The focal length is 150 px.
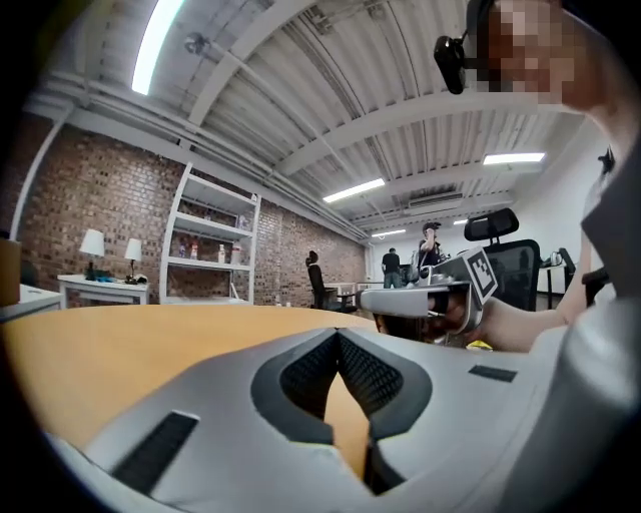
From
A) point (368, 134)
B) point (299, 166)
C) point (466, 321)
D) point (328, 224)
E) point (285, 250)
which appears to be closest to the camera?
point (466, 321)

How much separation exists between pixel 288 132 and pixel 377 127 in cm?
125.1

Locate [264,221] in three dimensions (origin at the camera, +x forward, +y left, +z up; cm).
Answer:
(256.9, 121.8, 53.2)

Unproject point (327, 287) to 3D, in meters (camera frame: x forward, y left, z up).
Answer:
(3.492, 0.126, -0.842)

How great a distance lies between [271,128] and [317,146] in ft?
2.39

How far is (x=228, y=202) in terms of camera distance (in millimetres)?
1684

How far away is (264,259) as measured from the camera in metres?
2.49

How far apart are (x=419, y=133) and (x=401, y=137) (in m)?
0.30

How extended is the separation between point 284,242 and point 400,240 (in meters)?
3.86

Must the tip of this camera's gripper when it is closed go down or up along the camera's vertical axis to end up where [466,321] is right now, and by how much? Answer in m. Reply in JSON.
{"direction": "down", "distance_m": 0.026}

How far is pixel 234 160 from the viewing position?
1.79m

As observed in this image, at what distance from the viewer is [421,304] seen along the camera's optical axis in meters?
0.14

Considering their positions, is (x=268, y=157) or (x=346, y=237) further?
(x=346, y=237)

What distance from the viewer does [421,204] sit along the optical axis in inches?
136.80

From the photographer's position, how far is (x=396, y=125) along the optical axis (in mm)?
1459

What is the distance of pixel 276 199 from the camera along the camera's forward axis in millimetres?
2830

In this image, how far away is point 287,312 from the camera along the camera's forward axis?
62.4cm

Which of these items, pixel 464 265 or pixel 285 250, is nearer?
pixel 464 265

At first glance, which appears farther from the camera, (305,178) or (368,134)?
(305,178)

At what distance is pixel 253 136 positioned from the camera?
181.6 cm

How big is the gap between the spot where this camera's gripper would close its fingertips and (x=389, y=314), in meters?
0.07

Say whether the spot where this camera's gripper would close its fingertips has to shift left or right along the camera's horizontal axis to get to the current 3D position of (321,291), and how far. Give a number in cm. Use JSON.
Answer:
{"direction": "left", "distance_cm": 14.8}

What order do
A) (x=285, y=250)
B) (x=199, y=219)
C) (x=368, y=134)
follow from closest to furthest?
1. (x=199, y=219)
2. (x=368, y=134)
3. (x=285, y=250)

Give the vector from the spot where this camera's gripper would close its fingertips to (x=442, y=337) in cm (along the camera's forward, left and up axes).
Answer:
(3.8, -12.7, -5.3)

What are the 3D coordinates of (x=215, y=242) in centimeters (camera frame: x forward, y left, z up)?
(180.0, 162.3, 11.6)

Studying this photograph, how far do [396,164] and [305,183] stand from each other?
1.92 m

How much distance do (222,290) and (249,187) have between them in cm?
172.3
